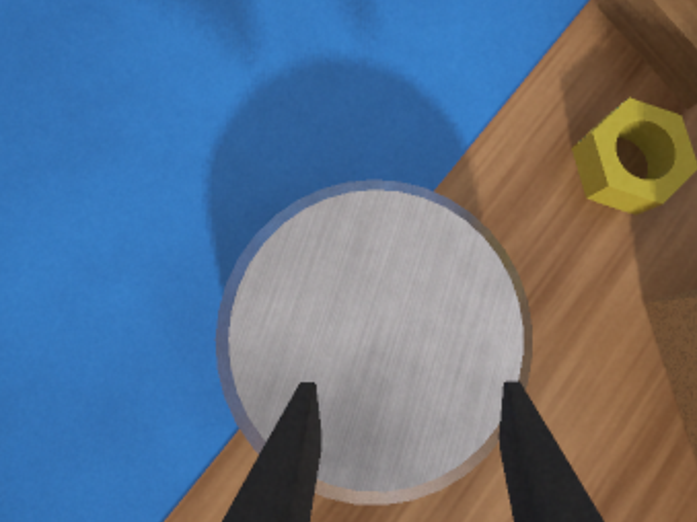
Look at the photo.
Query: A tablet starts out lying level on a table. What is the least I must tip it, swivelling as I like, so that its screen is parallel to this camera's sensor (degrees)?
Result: 8°
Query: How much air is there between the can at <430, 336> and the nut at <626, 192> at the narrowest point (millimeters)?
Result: 45 millimetres
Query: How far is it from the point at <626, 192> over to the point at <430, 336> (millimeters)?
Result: 83 millimetres
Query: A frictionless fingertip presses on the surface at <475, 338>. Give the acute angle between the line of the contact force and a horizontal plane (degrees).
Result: 90°
